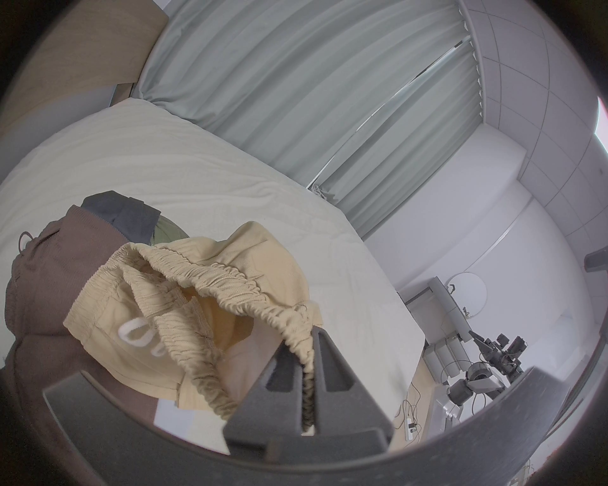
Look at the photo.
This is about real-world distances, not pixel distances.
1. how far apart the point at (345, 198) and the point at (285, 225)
around 1.28 meters
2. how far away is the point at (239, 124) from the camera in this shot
around 0.83 meters
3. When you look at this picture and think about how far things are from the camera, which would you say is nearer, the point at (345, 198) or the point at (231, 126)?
the point at (231, 126)
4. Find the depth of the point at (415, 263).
around 1.90 meters
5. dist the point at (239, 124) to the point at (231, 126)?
around 0.05 meters
